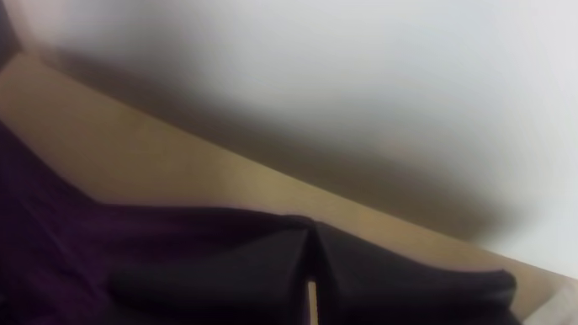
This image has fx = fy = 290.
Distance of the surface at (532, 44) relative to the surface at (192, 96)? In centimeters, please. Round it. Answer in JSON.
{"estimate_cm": 44}

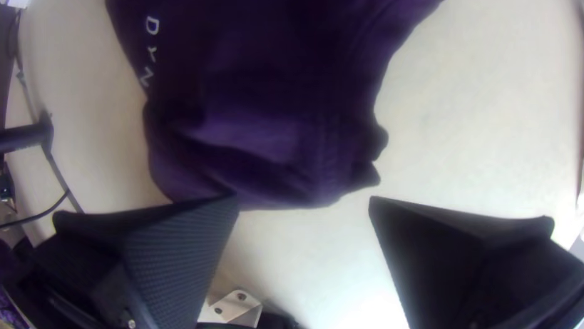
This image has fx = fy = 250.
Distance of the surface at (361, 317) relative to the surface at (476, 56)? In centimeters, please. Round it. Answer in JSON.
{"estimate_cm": 23}

